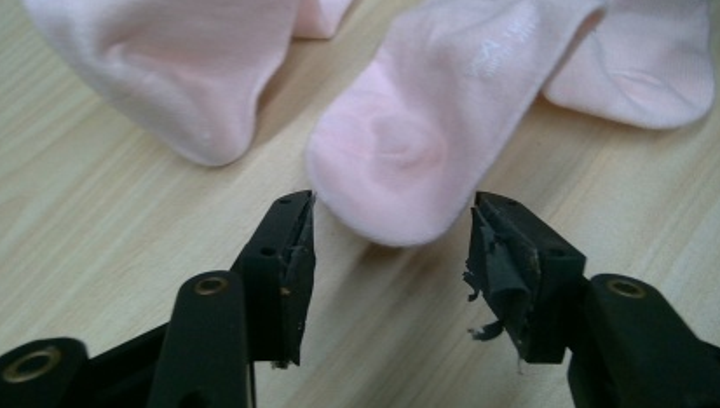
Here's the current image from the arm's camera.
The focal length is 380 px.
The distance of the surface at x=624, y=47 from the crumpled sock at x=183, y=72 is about 158 mm.
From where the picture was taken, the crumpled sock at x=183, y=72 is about 121 mm away.
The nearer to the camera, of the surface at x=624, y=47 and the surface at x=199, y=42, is the surface at x=199, y=42.
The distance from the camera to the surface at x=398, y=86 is 128 mm.
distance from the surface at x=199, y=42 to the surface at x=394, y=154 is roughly 71 mm
